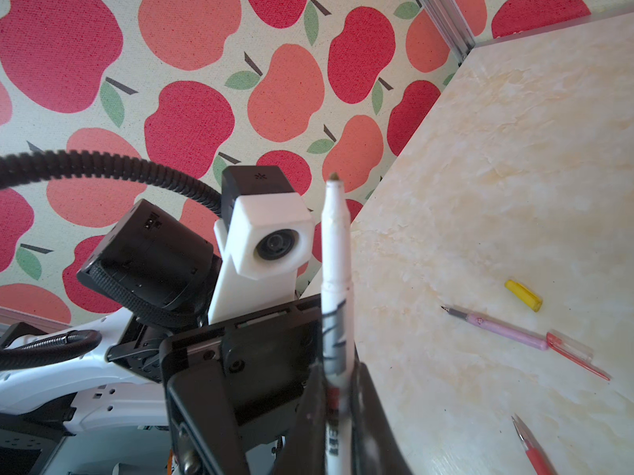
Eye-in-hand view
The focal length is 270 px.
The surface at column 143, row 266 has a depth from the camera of 0.178 m.
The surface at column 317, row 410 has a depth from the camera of 0.072 m.
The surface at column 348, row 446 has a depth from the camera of 0.085 m.
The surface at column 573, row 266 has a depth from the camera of 0.265 m.
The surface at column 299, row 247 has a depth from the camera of 0.132 m.
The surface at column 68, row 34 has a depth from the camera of 0.440 m.
